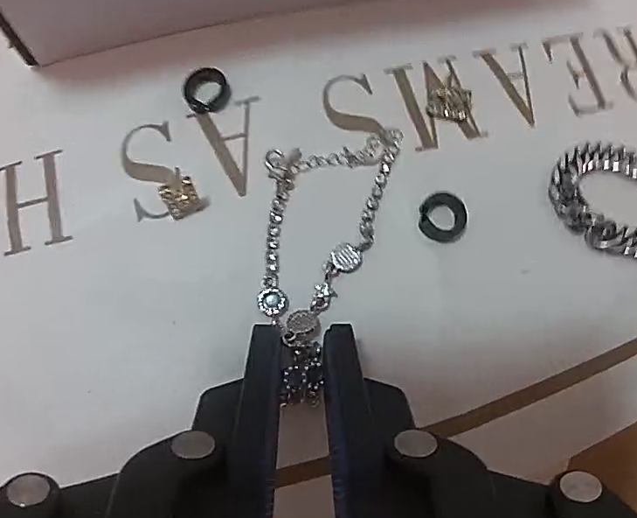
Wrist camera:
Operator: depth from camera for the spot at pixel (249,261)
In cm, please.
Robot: 13.9 cm.
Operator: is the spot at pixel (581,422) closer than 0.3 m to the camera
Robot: Yes.
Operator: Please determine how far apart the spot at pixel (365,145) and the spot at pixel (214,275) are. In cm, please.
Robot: 5.5 cm.
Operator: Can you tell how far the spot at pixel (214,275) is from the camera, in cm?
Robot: 13.8 cm.
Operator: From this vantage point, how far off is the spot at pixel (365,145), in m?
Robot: 0.148 m.
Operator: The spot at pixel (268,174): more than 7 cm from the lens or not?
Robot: Yes.
